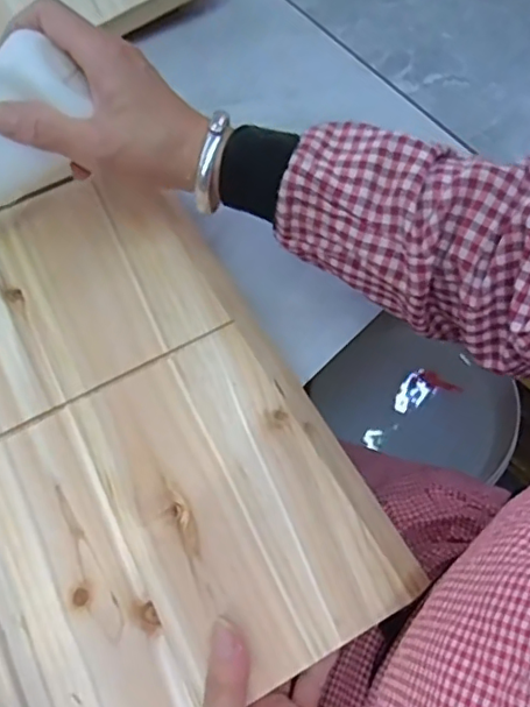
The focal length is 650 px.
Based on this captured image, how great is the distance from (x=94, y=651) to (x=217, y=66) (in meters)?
0.434

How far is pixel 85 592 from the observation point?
37.1cm

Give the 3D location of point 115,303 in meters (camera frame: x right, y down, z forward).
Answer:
(-0.096, -0.032, 0.429)

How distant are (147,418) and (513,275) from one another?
0.229m

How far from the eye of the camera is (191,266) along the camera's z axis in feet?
1.434

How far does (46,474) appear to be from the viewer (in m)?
0.392

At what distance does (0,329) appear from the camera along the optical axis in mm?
424

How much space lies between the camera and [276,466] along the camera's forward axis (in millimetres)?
392

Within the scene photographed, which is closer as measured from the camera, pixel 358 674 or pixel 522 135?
pixel 358 674

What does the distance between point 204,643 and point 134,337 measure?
18.8 cm

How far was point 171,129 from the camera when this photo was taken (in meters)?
0.367

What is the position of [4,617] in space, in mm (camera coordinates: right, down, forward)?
(-145, 148, 373)

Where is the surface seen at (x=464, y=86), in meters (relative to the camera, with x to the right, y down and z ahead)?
(0.167, -0.223, 0.534)

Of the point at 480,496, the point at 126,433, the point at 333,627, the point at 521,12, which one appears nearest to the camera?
the point at 333,627

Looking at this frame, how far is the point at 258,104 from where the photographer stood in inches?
20.75

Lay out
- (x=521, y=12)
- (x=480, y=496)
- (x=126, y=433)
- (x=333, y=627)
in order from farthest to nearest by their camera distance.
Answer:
(x=521, y=12)
(x=480, y=496)
(x=126, y=433)
(x=333, y=627)

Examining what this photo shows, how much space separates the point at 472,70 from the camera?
539mm

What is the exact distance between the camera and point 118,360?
1.368 feet

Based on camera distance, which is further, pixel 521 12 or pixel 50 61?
pixel 521 12

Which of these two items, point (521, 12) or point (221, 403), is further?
point (521, 12)

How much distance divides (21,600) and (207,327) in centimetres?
19.0

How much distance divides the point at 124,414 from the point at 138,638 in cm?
12.8

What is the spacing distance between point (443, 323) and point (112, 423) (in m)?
0.213
